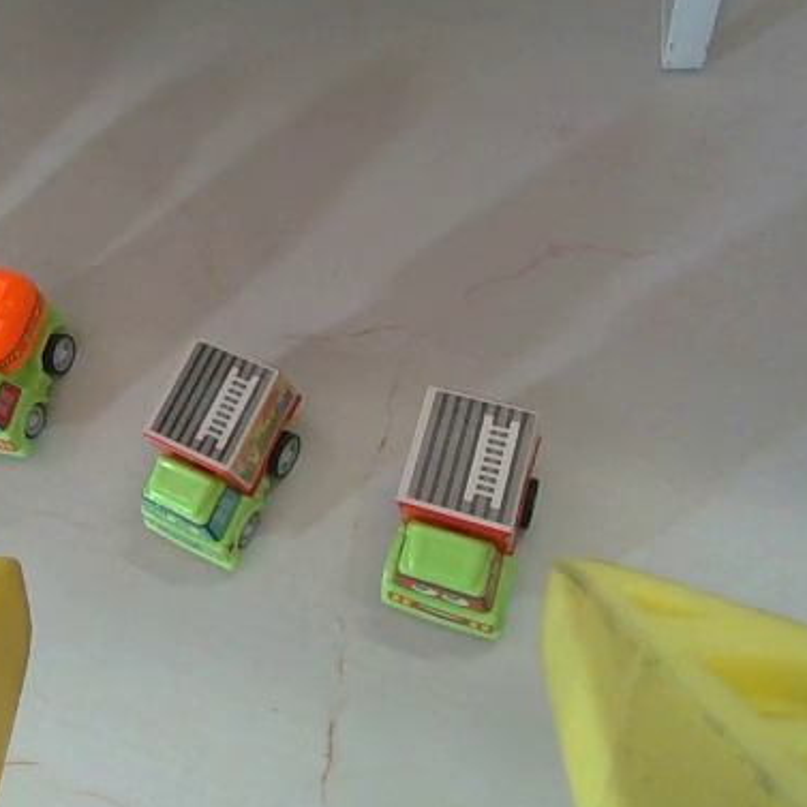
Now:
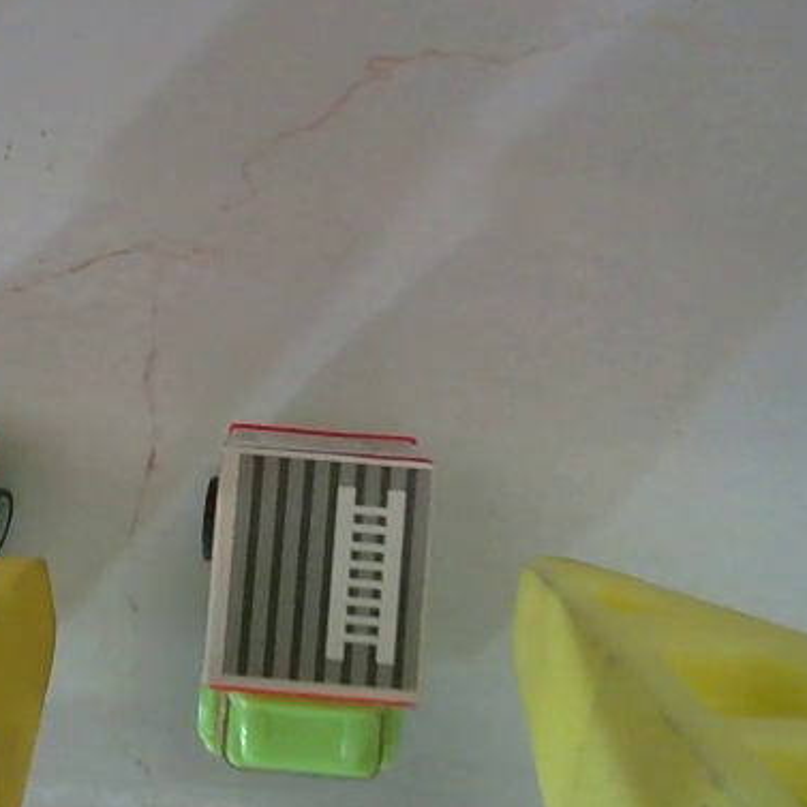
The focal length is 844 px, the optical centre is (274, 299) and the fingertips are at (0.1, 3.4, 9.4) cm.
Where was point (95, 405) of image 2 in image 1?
[357, 406]
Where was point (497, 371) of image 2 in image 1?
[602, 429]
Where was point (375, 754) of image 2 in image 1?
[485, 576]
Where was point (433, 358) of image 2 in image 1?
[562, 415]
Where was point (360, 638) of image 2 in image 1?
[483, 493]
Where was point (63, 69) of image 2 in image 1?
[374, 233]
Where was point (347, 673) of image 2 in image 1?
[473, 509]
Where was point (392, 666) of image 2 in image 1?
[499, 510]
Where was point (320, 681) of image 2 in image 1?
[457, 510]
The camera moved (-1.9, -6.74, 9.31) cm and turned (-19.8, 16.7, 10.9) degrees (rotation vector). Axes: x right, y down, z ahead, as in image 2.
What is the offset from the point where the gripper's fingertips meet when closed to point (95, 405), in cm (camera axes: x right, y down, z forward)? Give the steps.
In image 1: (357, 406)
Lens distortion: small
With the camera's turn undone = (357, 406) rotated by (19.8, -16.7, -10.9) degrees = (98, 116)
Parallax in y = 116 - 405 = -289 px
Pixels from centre = 116 - 299 = -183 px
Depth = (focal length · move down - pixels from centre · move ahead) / parallax = (844 · (-6.74) - (-183) · 9.31) / (-289) = (-5688.56 - (-1703.73)) / (-289) = -3984.83 / (-289) = 13.8 cm
Right of the camera = (x - centre x) · depth / focal length = (95 - 274) · 13.8 / 844 = -2.9 cm
Down from the camera = (y - centre y) · depth / focal length = (405 - 299) · 13.8 / 844 = 1.7 cm
Offset = (right, down, depth) - fingertips = (-2.9, 1.7, 13.8) - (0.1, 3.4, 9.4) = (-3.0, -1.7, 4.4) cm
Between the fingers? no
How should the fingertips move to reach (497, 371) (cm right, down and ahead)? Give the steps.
In image 1: (602, 429)
Lens distortion: small
With the camera's turn undone = (602, 429) rotated by (19.8, -16.7, -10.9) degrees = (333, 96)
Parallax in y = 96 - 371 = -275 px
Pixels from centre = 96 - 299 = -203 px
Depth = (focal length · move down - pixels from centre · move ahead) / parallax = (844 · (-6.74) - (-203) · 9.31) / (-275) = (-5688.56 - (-1889.93)) / (-275) = -3798.63 / (-275) = 13.8 cm
Right of the camera = (x - centre x) · depth / focal length = (497 - 274) · 13.8 / 844 = 3.6 cm
Down from the camera = (y - centre y) · depth / focal length = (371 - 299) · 13.8 / 844 = 1.2 cm
Offset = (right, down, depth) - fingertips = (3.6, 1.2, 13.8) - (0.1, 3.4, 9.4) = (3.5, -2.2, 4.4) cm
Between the fingers? no
